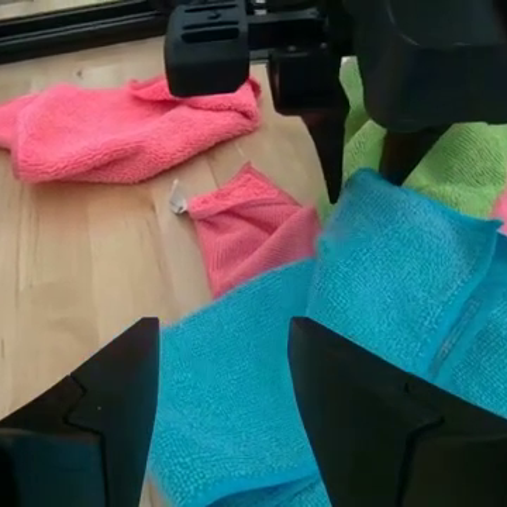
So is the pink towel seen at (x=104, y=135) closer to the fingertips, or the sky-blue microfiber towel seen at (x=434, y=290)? sky-blue microfiber towel
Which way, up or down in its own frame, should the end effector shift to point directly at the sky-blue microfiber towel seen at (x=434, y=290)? down
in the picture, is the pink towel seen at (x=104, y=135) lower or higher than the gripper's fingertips higher
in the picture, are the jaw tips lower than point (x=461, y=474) no
